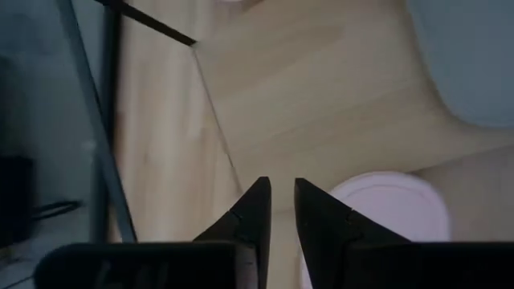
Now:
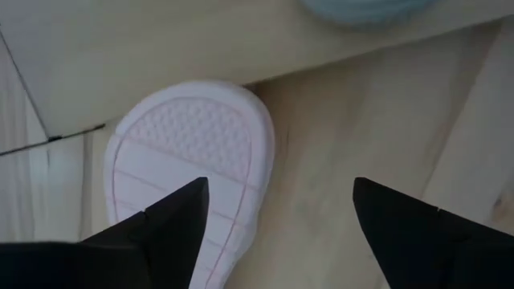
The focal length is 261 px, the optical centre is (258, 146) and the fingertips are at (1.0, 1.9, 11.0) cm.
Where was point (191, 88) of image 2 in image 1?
[383, 179]
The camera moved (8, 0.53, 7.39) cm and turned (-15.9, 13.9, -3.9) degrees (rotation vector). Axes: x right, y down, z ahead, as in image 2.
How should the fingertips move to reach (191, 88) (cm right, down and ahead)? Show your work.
Same point in image 1: (383, 179)
Lens distortion: small
With the camera's turn undone = (383, 179) rotated by (15.9, -13.9, 3.9) degrees = (312, 112)
Parallax in x = 312 - 191 = 121 px
Pixels from centre = 312 - 258 = 54 px
Depth = (focal length * move right - pixels from centre * move ahead) / parallax = (261 * 8 - 54 * 7.39) / 121 = (2088 - 399.06) / 121 = 1688.94 / 121 = 14.0 cm
Right of the camera = (x - centre x) * depth / focal length = (191 - 258) * 14.0 / 261 = -3.6 cm
Down from the camera = (y - centre y) * depth / focal length = (88 - 146) * 14.0 / 261 = -3.1 cm
Offset = (right, down, depth) - fingertips = (-3.6, -3.1, 14.0) - (1.0, 1.9, 11.0) = (-4.6, -5.0, 3.0) cm
Between the fingers? no
